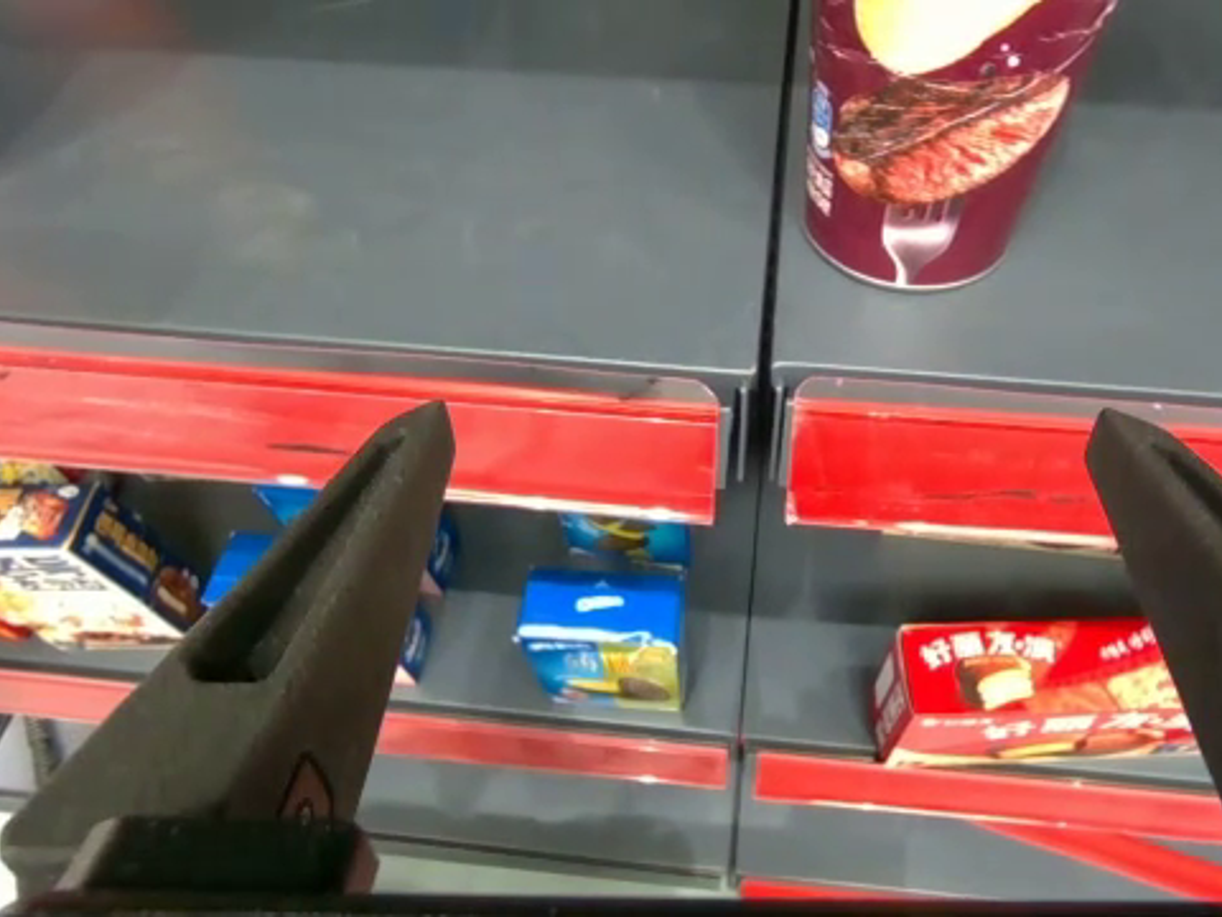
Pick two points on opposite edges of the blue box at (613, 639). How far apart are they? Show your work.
True size ≈ 9.7 cm
Opposite edges: (515, 637), (680, 642)
Apparent size = √((680 - 515)² + (642 - 637)²) = 165 px
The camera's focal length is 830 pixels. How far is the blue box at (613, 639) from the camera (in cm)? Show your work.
Depth = focal length × true size / apparent size = 830 × 9.7 / 165 = 48.8 cm
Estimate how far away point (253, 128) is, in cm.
29.8
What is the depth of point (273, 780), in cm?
7.1
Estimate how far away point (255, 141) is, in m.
0.294
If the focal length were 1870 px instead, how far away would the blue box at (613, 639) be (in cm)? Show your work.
Depth = focal length × true size / apparent size = 1870 × 9.7 / 165 = 109.9 cm
